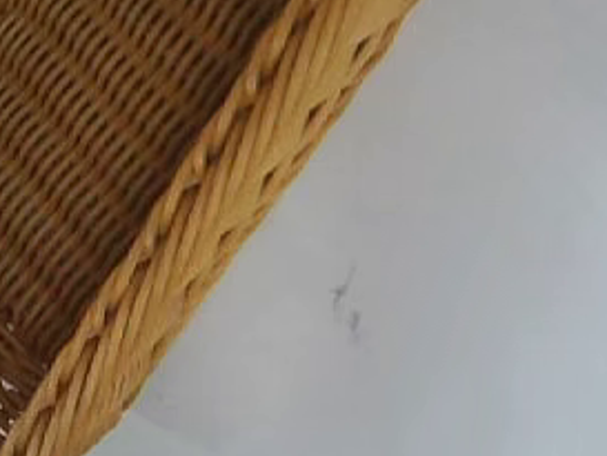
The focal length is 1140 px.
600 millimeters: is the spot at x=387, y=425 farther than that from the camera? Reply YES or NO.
NO.

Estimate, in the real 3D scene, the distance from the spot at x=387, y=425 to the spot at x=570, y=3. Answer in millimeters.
123 millimeters.

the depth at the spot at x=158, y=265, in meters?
0.266 meters.

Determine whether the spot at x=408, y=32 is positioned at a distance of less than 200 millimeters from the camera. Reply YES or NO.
NO.

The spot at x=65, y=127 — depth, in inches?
14.5 inches.

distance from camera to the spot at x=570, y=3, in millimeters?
288 millimeters.

